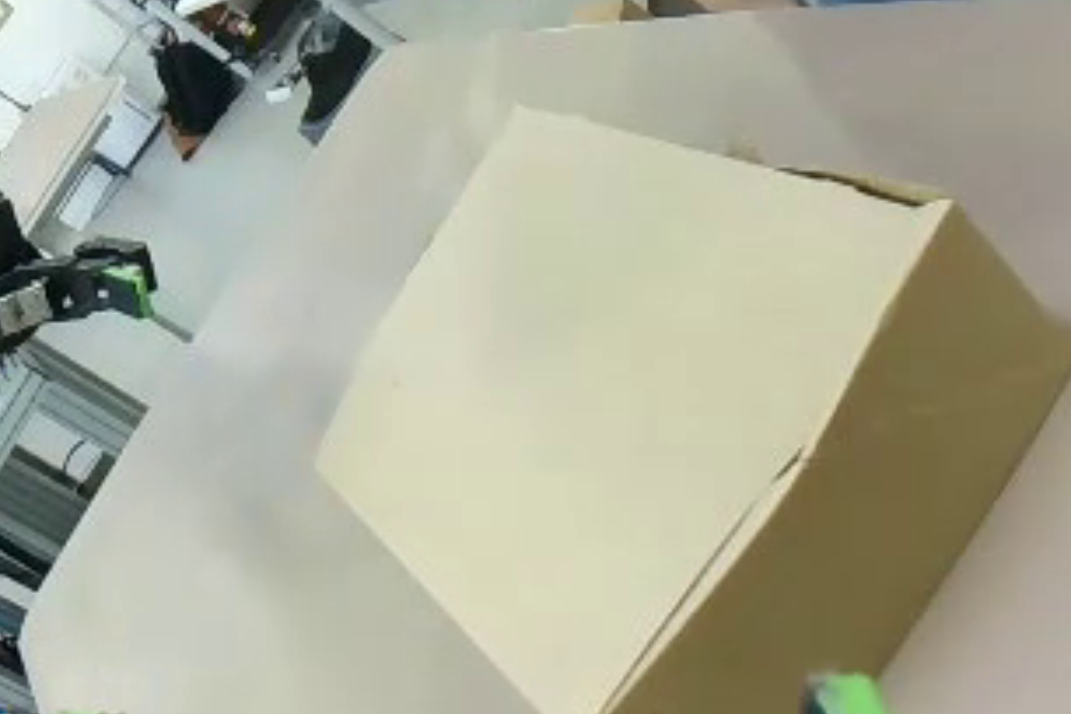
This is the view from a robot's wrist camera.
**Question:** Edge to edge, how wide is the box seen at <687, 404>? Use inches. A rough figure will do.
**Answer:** Side to side, the width of the box seen at <687, 404> is about 7 in.

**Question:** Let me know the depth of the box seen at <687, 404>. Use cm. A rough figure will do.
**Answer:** Seen from the camera, the box seen at <687, 404> lies at a depth of 37 cm.

